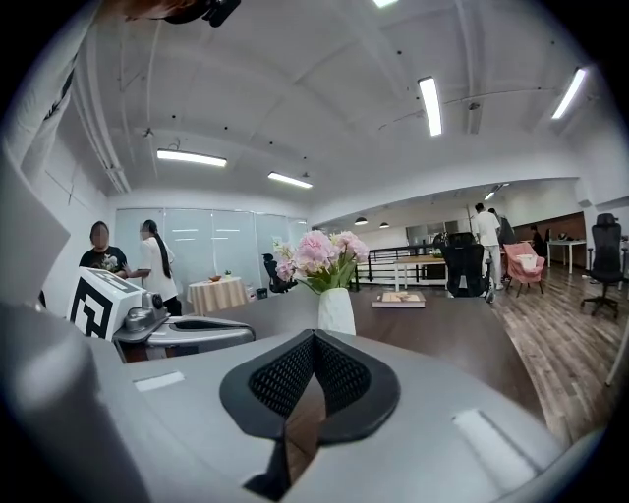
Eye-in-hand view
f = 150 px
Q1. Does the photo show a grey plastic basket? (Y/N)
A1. N

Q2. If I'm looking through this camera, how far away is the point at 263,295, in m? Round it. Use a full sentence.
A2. The distance between the lens and the point at 263,295 is 3.6 metres.

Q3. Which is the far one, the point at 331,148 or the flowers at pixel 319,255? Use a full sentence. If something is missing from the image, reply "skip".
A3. Given the point at 331,148 and the flowers at pixel 319,255, the farther one from the lens is the point at 331,148.

